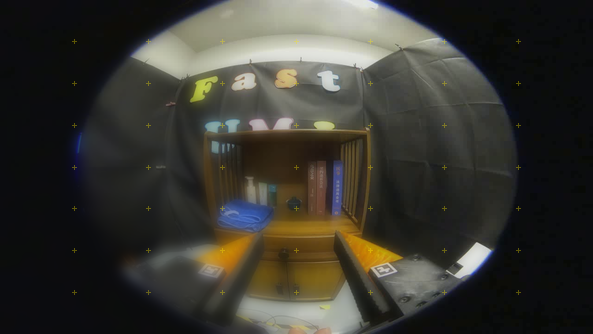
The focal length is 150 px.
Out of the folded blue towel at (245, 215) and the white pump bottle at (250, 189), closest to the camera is the folded blue towel.
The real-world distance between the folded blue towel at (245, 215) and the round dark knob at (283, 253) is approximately 21 cm.
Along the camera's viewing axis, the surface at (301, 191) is 81 cm out.
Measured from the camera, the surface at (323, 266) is 48 cm away.
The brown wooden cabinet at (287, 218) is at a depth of 62 cm.
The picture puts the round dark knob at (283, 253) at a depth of 43 cm.
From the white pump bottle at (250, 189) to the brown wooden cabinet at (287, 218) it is 24 cm.
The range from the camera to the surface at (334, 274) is 49 cm.
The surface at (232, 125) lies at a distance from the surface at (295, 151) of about 69 cm.
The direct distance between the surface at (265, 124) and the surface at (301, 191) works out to 70 cm.
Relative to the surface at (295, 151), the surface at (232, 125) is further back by 31 cm.
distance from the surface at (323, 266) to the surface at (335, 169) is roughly 46 cm
